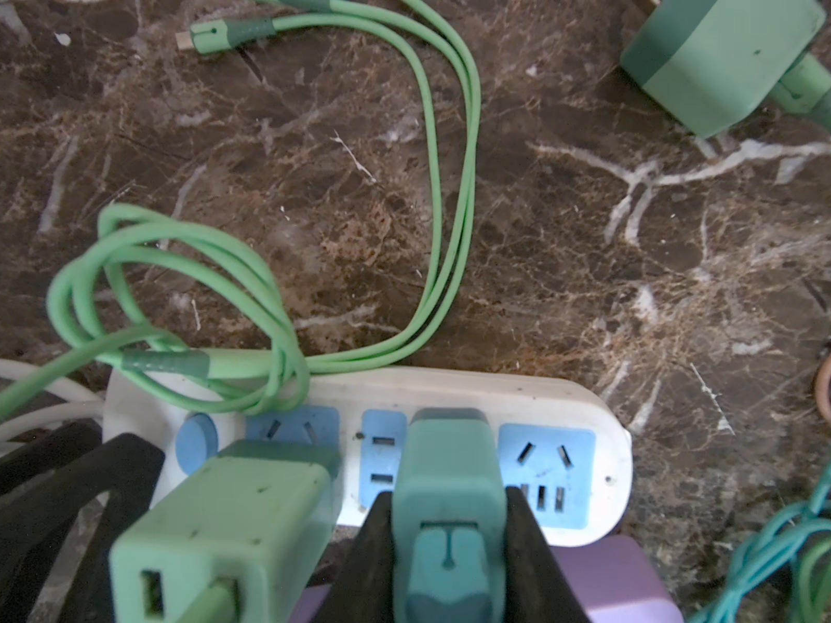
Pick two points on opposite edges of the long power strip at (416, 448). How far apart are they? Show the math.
True size ≈ 18.8 cm
Endpoints: (103, 418), (632, 469)
Size in pixels = √((632 - 103)² + (469 - 418)²) = 531 px
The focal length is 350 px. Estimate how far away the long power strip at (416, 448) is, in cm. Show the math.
Distance = focal length × true size / size in pixels = 350 × 18.8 / 531 = 12.4 cm
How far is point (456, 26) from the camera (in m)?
0.140
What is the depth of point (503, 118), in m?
0.142
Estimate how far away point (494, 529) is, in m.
0.075
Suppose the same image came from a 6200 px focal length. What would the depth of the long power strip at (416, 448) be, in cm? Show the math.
Distance = focal length × true size / size in pixels = 6200 × 18.8 / 531 = 219.5 cm
